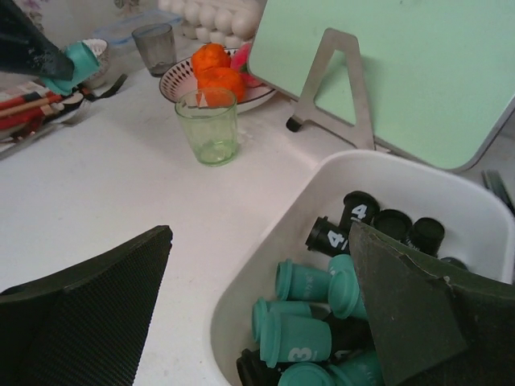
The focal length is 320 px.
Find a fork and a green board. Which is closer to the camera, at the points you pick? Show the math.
Fork: at (83, 108), depth: about 53.5 cm
Green board: at (438, 56), depth: about 29.5 cm
Compare the depths: 29.5 < 53.5
Closer: green board
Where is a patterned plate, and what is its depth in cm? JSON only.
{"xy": [178, 80], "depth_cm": 53.8}
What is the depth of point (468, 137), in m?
0.281
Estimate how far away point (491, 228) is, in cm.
25.0
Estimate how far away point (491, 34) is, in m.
0.267
